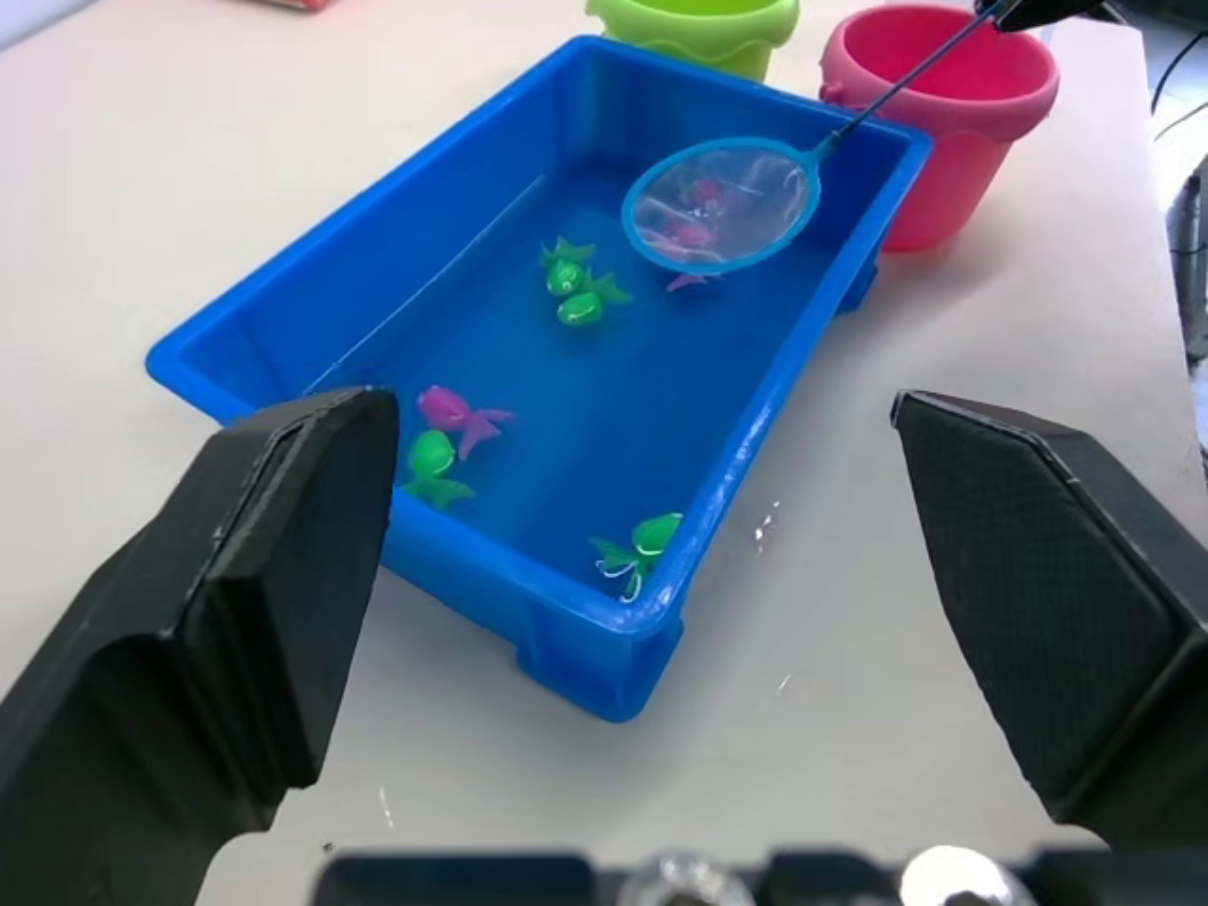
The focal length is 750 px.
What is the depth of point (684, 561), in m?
0.207
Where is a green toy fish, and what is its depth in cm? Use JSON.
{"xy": [569, 274], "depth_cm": 36.3}
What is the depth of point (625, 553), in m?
0.276
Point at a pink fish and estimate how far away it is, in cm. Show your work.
Location: (446, 414)
Edge pixels: (441, 387), (488, 437)
Size in pixels = √((488 − 441)² + (437 − 387)²) = 69 px
Real size ≈ 3.1 cm
Distance = focal length × real size / size in pixels = 750 × 3.1 / 69 = 33.7 cm
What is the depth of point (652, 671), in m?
0.253
